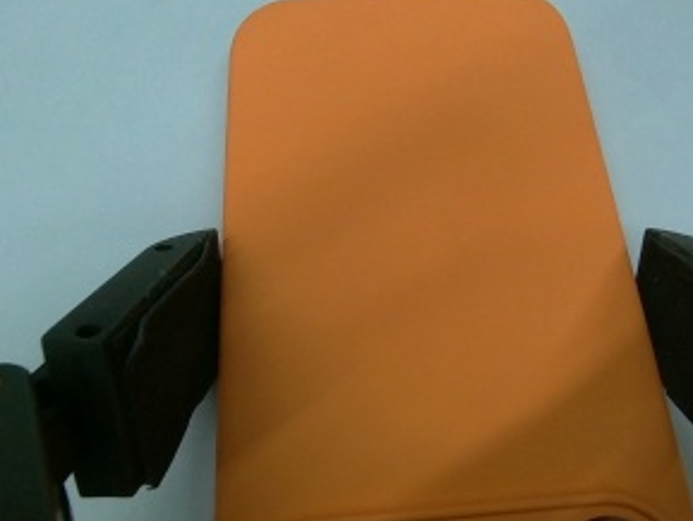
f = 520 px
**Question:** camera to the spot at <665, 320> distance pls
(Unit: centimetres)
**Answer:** 7.9 centimetres.

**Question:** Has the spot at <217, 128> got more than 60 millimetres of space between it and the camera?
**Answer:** Yes.

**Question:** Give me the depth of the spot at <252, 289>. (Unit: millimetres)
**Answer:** 88 millimetres.

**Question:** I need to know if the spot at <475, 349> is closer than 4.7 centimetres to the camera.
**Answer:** No.

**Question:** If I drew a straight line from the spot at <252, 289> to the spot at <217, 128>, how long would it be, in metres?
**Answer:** 0.051 metres.

